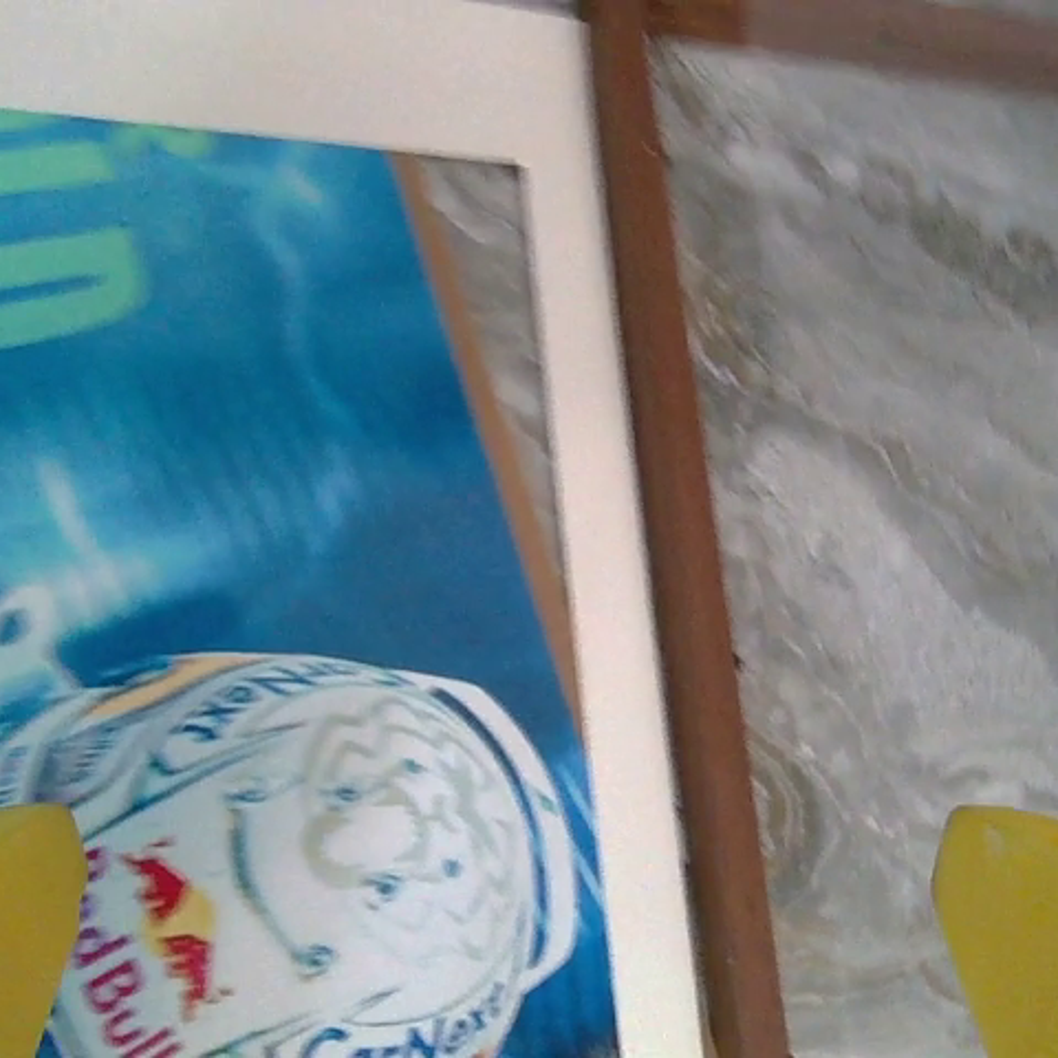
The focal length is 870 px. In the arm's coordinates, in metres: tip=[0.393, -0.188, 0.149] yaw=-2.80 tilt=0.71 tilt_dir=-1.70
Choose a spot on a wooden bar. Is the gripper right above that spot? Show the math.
Wooden bar: pixel (708, 748)
Spot straight below the gripper: (317, 756)
Offset right in the picture ≈ 0.110 m
Offset up in the picture ≈ -0.001 m
Picture right, in the arm's axes = (cos(yaw), sin(yaw)) = (cos(-2.80), sin(-2.80)) = (-0.942, -0.335)
Picture up, in the arm's axes = (-sin(yaw), cos(yaw)) = (0.335, -0.942)
Move = offset right × picture right + offset up × picture up = 0.110 × (-0.942, -0.335) + (-0.001) × (0.335, -0.942) = (-0.104, -0.036) m
Target = tip + move = (0.393, -0.188) + (-0.104, -0.036) = (0.289, -0.224) m
Length of the move = √((-0.104)² + (-0.036)²) = 0.110 m
Lined up (within 0.02 m)? 0.110 ≥ 0.02, so no
